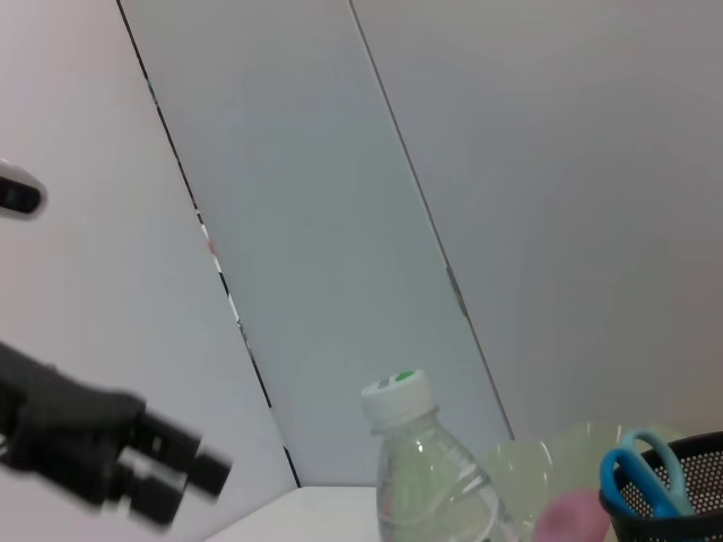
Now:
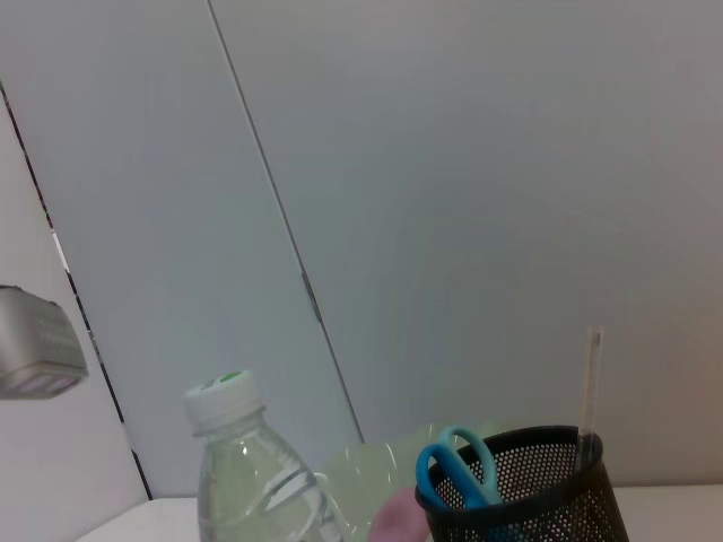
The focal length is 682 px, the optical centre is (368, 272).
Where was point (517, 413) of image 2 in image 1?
[688, 413]
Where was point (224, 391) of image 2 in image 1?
[400, 390]
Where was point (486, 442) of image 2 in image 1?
[671, 446]
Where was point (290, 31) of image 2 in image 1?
[433, 25]
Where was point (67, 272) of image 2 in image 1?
[219, 272]
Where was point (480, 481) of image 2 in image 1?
[666, 487]
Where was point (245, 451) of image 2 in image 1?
[421, 449]
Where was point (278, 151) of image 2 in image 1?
[421, 147]
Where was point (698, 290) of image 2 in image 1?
out of view
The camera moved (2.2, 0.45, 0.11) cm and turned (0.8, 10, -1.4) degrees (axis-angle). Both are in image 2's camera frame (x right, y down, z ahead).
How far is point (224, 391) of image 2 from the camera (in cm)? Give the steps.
Same point in image 1: (400, 390)
Lens distortion: small
Corrected for the turn = (400, 390) rotated by (-0.8, -10, 1.4) degrees = (277, 400)
Parallax in x = 277 - 224 = 53 px
Pixels from centre = 277 - 368 = -91 px
Depth = (focal length · move right - pixels from centre · move ahead) / parallax = (682 · 2.2 - (-91) · 0.11) / 53 = (1500.4 - (-10.01)) / 53 = 1510.41 / 53 = 28.5 cm
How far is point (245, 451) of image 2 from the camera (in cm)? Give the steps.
Same point in image 1: (421, 449)
Lens distortion: small
Corrected for the turn = (421, 449) rotated by (-0.8, -10, 1.4) degrees = (297, 459)
Parallax in x = 297 - 245 = 52 px
Pixels from centre = 297 - 368 = -71 px
Depth = (focal length · move right - pixels from centre · move ahead) / parallax = (682 · 2.2 - (-71) · 0.11) / 52 = (1500.4 - (-7.81)) / 52 = 1508.21 / 52 = 29.0 cm
